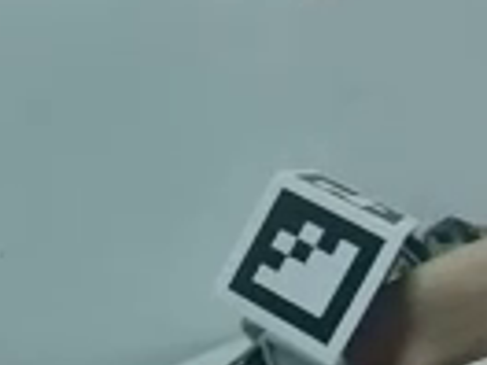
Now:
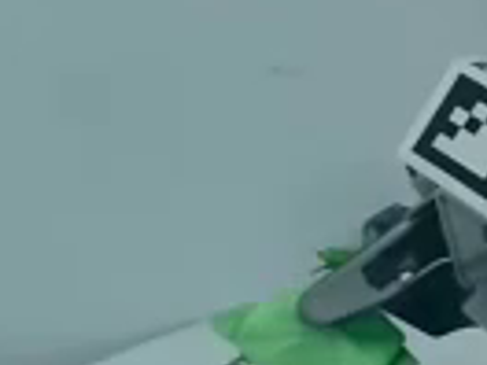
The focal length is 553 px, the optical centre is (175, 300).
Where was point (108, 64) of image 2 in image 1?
[207, 82]
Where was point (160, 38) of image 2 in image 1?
[251, 60]
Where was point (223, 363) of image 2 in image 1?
out of view
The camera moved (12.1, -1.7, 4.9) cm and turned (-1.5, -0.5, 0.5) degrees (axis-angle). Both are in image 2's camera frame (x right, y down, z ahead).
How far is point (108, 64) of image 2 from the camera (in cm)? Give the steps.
Same point in image 1: (207, 82)
Lens distortion: too large to triangulate
Depth ~ 61.6 cm
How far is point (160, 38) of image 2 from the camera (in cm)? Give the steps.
Same point in image 1: (251, 60)
Lens distortion: too large to triangulate
Depth ~ 63.5 cm
